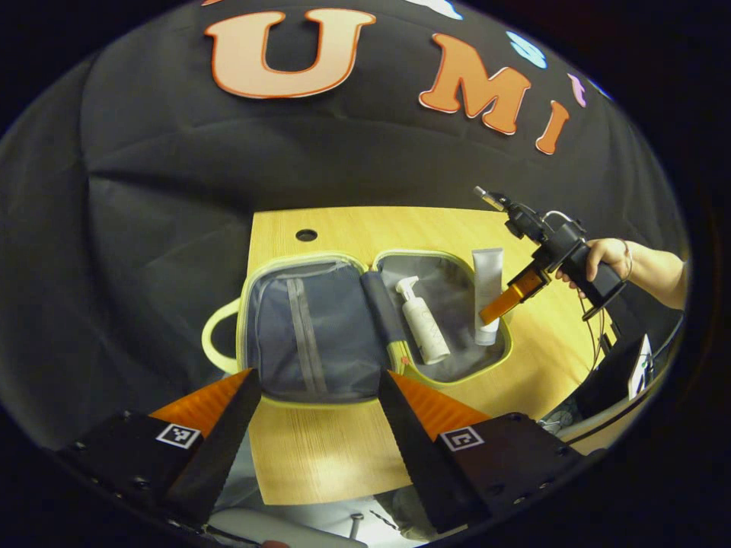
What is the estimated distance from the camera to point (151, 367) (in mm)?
497

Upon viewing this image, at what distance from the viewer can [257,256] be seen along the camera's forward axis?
1.795ft

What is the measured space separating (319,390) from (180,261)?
58.4 centimetres

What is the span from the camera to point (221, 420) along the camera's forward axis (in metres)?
0.07

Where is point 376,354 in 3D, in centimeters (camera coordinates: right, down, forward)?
(2.0, 13.7, 35.2)

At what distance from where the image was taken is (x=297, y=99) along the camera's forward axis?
37.2 cm

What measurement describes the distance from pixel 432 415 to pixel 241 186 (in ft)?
2.20

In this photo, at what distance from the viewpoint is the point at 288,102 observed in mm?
374

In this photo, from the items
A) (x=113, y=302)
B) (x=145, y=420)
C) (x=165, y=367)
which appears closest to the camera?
(x=145, y=420)

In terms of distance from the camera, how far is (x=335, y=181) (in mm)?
620

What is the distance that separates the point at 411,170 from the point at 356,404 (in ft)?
2.14

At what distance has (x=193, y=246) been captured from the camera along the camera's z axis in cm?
57.4

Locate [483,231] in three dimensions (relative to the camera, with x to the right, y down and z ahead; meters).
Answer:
(0.450, -0.177, 0.828)

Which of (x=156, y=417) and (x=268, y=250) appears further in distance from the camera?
(x=268, y=250)

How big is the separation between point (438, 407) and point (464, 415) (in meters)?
0.01

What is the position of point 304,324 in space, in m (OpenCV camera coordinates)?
(-0.096, 0.092, 0.369)

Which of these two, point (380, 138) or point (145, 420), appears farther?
point (380, 138)

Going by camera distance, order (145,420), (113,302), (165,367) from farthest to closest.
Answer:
(165,367)
(113,302)
(145,420)

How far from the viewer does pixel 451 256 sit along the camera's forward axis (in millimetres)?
536

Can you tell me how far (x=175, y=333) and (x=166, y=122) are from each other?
2.389ft

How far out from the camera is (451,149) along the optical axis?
578mm

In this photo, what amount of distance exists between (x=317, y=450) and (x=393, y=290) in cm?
38.2

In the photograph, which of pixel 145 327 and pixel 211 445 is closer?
pixel 211 445
